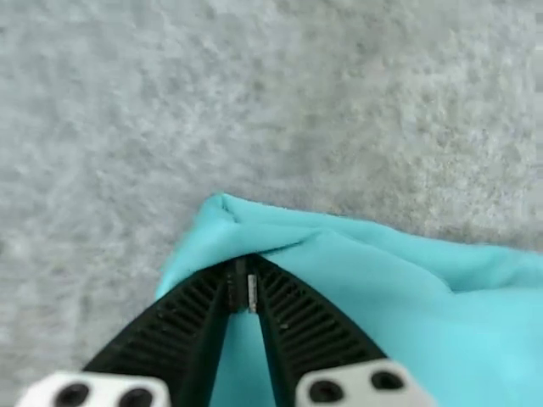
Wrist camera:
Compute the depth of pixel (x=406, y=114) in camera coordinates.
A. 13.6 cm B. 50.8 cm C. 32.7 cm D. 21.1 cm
A
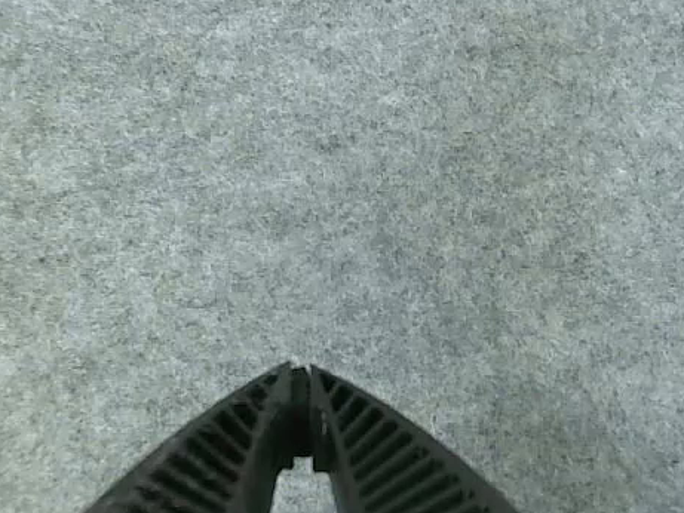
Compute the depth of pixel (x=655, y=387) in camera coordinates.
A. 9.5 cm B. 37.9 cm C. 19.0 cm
C
